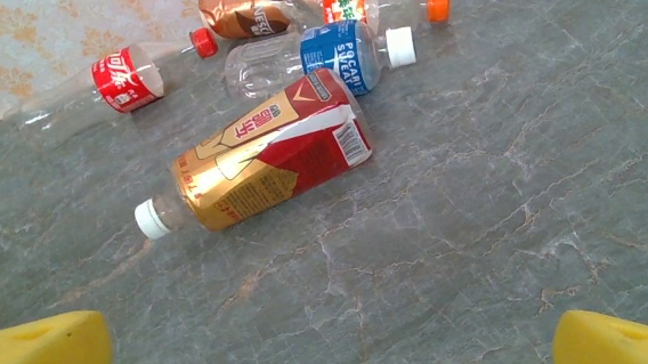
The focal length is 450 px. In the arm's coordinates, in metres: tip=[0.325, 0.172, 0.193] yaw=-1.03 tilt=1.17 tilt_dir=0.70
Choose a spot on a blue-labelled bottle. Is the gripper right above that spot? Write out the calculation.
Blue-labelled bottle: at (260, 67)
Where the gripper would land: below the picture
Offset right in the picture ≈ -0.105 m
Offset up in the picture ≈ 0.268 m
Picture right, in the arm's axes = (cos(yaw), sin(yaw)) = (cos(-1.03), sin(-1.03)) = (0.515, -0.857)
Picture up, in the arm's axes = (-sin(yaw), cos(yaw)) = (0.857, 0.515)
Move = offset right × picture right + offset up × picture up = -0.105 × (0.515, -0.857) + 0.268 × (0.857, 0.515) = (0.176, 0.228) m
Goal = tip + move = (0.325, 0.172) + (0.176, 0.228) = (0.501, 0.400) m
Length of the move = √(0.176² + 0.228²) = 0.288 m
Lined up (within 0.02 m)? 0.288 ≥ 0.02, so no
